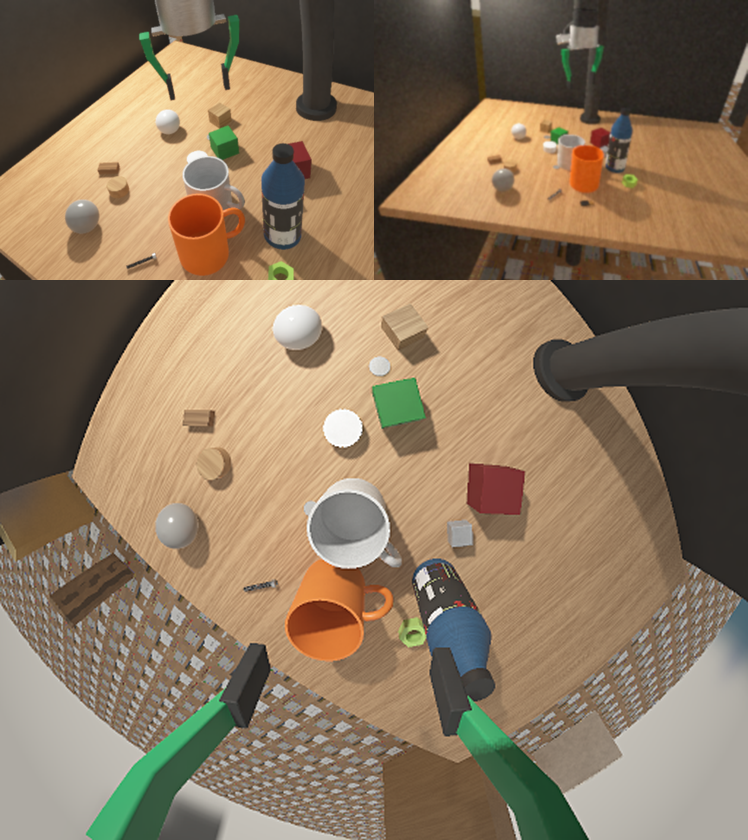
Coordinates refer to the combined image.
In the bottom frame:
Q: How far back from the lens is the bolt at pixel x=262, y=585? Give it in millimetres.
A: From the viewpoint of this photo, the bolt at pixel x=262, y=585 is 402 mm away.
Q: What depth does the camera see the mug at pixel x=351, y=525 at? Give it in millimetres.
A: The range from the camera to the mug at pixel x=351, y=525 is 374 mm.
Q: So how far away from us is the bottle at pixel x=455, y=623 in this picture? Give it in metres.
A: The estimated depth of the bottle at pixel x=455, y=623 from the camera is 0.264 m.
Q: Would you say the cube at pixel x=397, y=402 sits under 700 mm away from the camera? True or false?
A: True
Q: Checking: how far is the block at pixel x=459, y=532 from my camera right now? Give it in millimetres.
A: From the viewpoint of this photo, the block at pixel x=459, y=532 is 355 mm away.
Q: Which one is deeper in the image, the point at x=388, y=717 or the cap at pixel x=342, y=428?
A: Out of the cap at pixel x=342, y=428 and the point at x=388, y=717, the one further from the camera is the point at x=388, y=717.
